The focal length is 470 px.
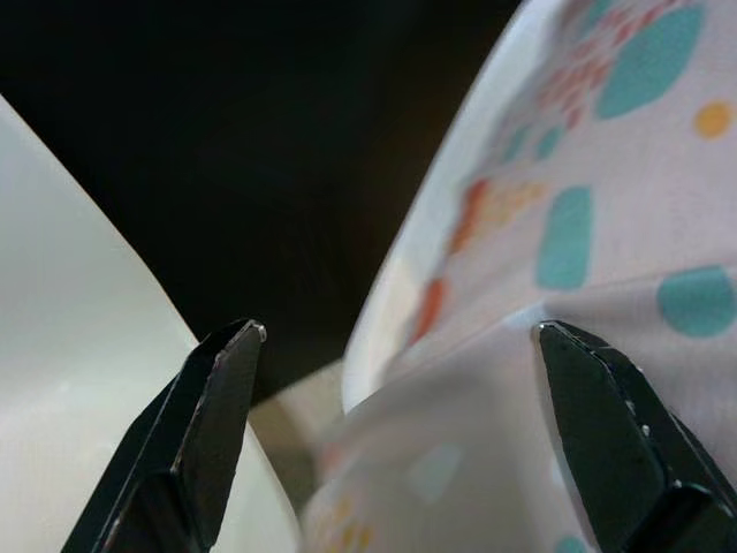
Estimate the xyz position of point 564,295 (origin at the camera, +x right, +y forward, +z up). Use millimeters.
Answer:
(47, 114, -5)

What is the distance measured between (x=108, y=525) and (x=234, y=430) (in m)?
0.032

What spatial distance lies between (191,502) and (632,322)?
0.094 meters

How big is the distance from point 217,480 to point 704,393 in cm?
10.0

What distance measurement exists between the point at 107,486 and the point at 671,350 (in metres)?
0.109

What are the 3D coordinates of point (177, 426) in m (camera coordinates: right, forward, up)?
(-0.031, 0.074, -0.024)

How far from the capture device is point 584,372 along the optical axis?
0.094m

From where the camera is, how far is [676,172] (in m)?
0.118

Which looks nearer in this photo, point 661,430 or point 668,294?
point 661,430

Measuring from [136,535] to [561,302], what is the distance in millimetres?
97

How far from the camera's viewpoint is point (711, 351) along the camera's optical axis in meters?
0.103

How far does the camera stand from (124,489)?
0.066 metres

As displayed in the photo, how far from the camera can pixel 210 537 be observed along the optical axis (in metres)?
0.082

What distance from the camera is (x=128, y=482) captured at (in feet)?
0.220

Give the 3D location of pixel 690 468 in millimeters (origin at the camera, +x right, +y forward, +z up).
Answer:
(47, 70, -29)

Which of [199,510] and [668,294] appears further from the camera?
[668,294]

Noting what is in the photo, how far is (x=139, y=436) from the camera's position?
0.245 feet

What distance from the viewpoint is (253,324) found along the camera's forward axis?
11.2 centimetres

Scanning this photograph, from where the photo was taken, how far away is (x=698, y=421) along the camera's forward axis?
0.322ft

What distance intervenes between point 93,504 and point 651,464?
0.083 metres

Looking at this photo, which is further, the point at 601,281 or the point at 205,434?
the point at 601,281
